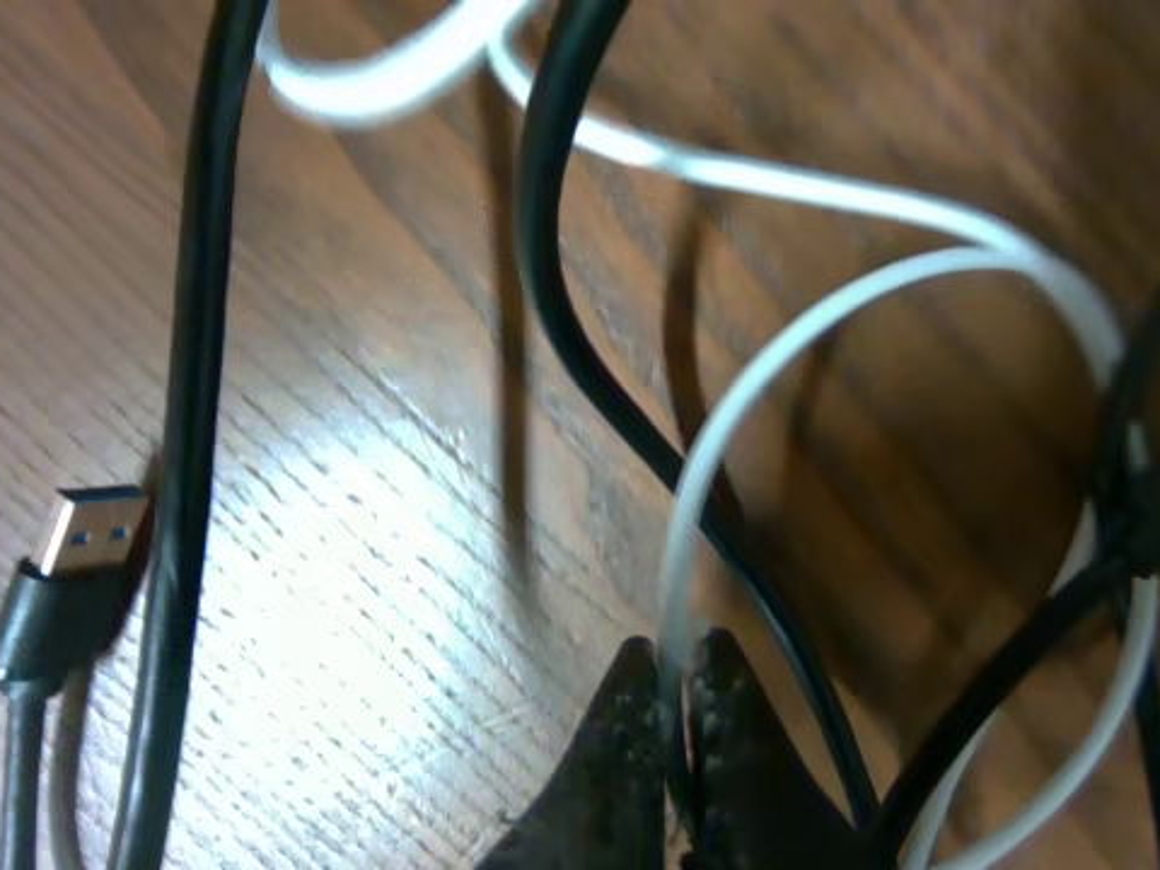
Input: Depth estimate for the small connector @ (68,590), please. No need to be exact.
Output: That's 12 cm.
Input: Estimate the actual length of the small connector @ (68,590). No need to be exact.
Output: 3 cm, roughly.
